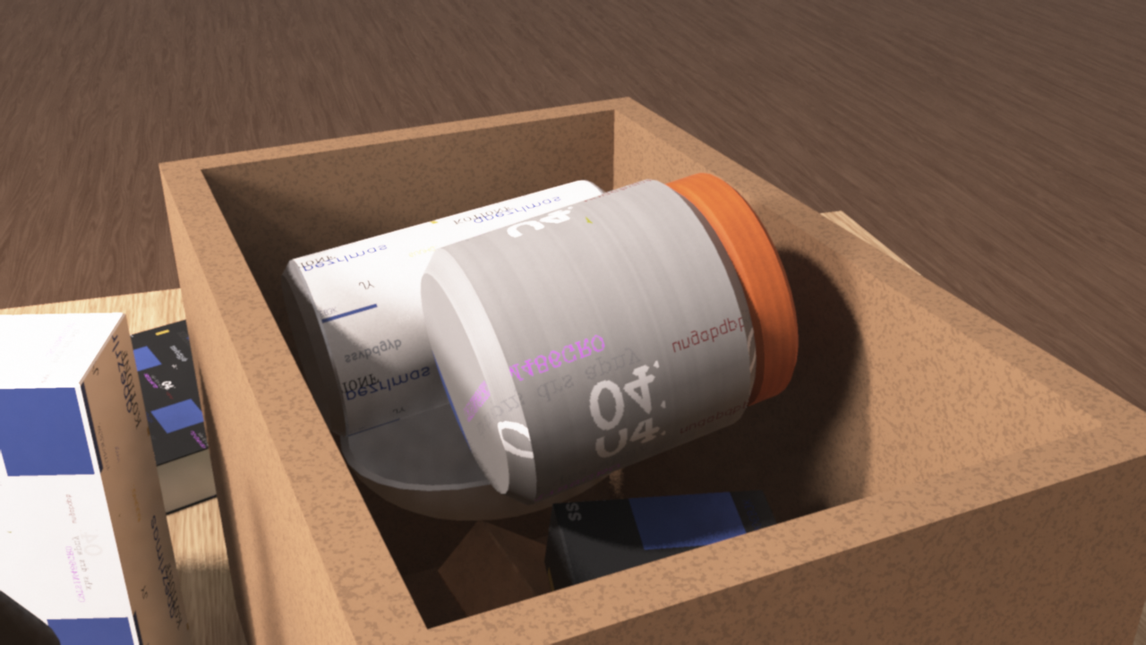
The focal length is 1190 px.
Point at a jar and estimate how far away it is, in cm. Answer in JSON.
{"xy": [608, 331], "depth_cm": 33.2}
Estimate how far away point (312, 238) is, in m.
0.480
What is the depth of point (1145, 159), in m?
2.897
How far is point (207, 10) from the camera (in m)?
4.282
